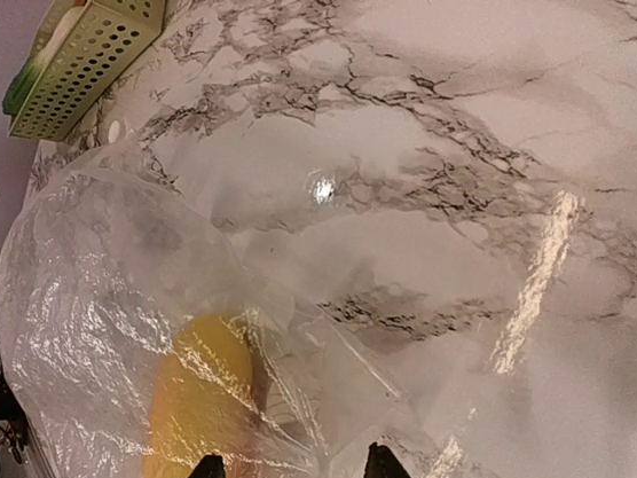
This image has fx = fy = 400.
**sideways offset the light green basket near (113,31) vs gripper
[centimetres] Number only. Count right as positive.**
-16.1

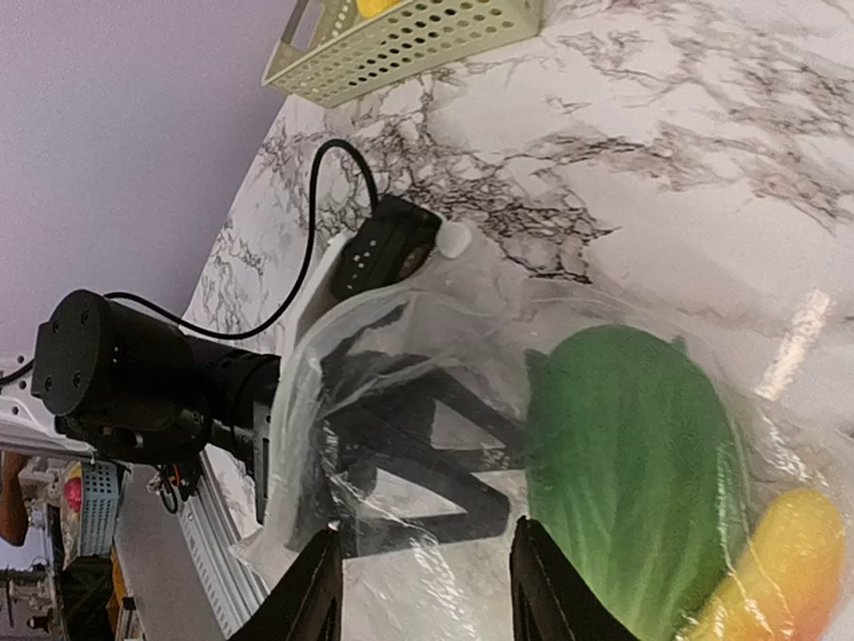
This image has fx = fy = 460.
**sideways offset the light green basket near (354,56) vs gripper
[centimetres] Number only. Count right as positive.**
-5.3

